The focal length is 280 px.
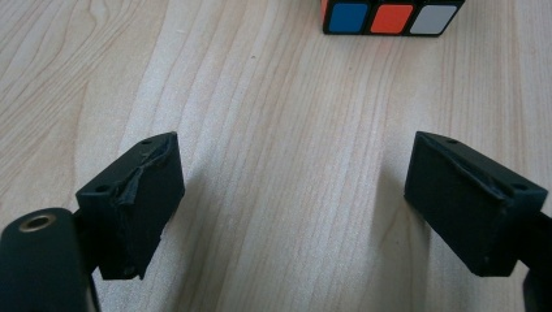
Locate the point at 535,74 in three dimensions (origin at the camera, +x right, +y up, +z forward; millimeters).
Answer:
(114, 36, 123)

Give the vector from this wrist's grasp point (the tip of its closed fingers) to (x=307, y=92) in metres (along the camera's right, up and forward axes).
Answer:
(0.003, 0.028, 0.006)

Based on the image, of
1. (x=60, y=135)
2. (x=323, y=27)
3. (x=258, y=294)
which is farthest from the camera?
(x=323, y=27)

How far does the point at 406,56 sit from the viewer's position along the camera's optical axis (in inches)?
5.00

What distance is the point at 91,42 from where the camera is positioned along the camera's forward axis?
12.9 centimetres

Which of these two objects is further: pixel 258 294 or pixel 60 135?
pixel 60 135

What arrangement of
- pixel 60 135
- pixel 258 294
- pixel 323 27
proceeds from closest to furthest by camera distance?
pixel 258 294 → pixel 60 135 → pixel 323 27

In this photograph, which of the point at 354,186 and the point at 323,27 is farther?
the point at 323,27

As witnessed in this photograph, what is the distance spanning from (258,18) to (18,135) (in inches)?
4.40

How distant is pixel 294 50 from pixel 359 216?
0.078 meters

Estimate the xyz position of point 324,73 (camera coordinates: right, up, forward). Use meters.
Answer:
(0.021, 0.036, 0.122)

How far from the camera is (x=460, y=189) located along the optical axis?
7.1 cm

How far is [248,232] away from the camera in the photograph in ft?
0.308

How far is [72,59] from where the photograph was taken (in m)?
0.125

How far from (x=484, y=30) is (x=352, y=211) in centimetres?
11.5

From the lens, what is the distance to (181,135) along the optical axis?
109 mm

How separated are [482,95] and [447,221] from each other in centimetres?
7.2

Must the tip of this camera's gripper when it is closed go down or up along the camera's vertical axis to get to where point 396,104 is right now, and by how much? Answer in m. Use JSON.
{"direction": "up", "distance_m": 0.023}

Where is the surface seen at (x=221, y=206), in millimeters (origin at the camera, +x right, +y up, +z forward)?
(-19, -17, 98)

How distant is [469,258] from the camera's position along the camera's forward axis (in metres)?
0.070

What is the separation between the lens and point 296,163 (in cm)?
10.5

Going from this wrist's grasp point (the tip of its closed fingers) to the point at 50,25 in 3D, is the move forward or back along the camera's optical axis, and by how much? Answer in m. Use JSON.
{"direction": "forward", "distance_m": 0.022}

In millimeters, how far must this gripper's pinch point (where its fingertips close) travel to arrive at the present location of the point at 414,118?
49

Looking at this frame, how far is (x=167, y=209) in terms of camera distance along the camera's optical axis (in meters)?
0.076

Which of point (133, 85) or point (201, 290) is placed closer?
point (201, 290)

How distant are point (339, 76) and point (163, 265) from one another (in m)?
0.099

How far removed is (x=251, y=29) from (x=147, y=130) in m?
0.067
